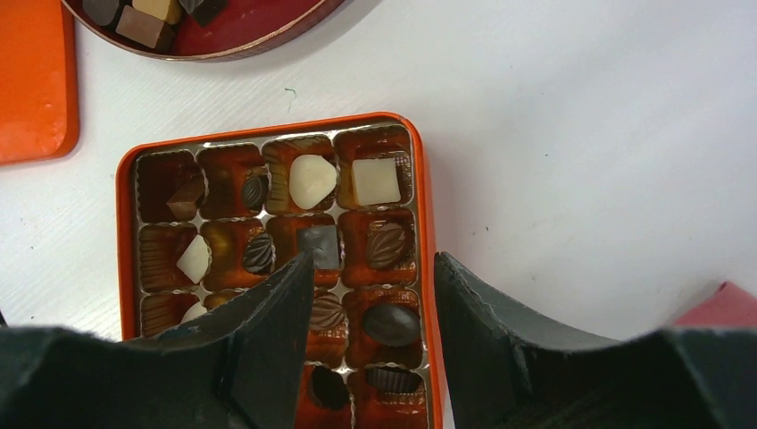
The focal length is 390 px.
Quick one: in the image, is the white square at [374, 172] down or up from the pink cloth at [729, 308]?
A: down
B: up
B: up
Pretend the robot grabs the white square and brings it to the pink cloth at [729, 308]. Does the gripper carry it left or right in the frame?
A: right
B: left
A: right
Hey, if I nudge the gripper 4.8 in forward, are the fingertips going to end up past the white square?
A: Yes
B: No
A: Yes
Does pushing the gripper 0.9 in ahead make its fingertips overshoot the pink cloth at [729, 308]?
A: No
B: Yes
B: Yes
